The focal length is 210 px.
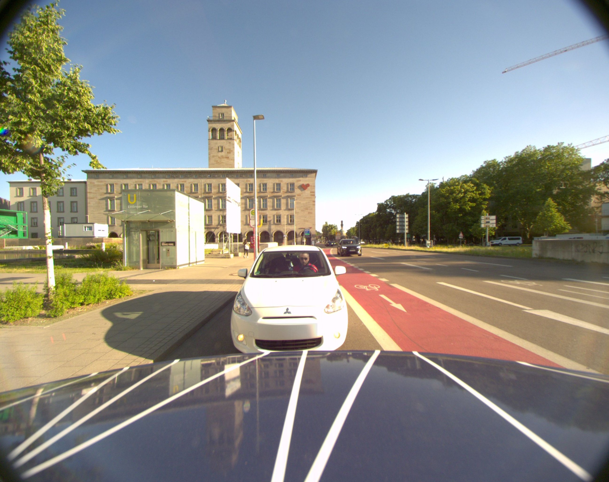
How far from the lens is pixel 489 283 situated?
7419 mm

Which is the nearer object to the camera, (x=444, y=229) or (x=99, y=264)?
(x=99, y=264)

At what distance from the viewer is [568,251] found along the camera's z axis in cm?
1086

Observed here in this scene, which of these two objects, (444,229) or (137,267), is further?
(444,229)

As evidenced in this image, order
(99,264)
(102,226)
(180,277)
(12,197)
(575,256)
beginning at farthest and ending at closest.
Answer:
(12,197)
(102,226)
(99,264)
(575,256)
(180,277)

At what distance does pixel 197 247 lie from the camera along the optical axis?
13.8 meters

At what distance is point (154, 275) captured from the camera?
1024cm

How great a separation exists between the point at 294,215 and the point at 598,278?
55.6 m

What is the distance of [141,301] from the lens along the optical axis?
589 centimetres

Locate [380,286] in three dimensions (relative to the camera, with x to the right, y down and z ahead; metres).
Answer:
(2.65, 1.52, 7.51)

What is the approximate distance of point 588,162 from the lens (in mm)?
60886

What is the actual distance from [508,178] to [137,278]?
8097cm

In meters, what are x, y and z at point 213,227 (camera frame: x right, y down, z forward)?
(-24.09, -4.13, 55.71)

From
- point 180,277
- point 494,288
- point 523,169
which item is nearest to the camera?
point 494,288

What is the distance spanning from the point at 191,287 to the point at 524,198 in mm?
72018

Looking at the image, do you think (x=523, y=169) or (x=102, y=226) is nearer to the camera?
(x=102, y=226)

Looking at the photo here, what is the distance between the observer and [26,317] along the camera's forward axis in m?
4.03

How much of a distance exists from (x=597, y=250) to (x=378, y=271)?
9723 millimetres

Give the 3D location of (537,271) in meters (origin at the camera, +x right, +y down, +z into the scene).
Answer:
(10.10, 1.24, 9.32)

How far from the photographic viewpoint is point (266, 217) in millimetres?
61693

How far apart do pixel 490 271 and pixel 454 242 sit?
52.9m

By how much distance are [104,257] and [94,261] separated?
1.85ft

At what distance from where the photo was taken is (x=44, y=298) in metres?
4.95
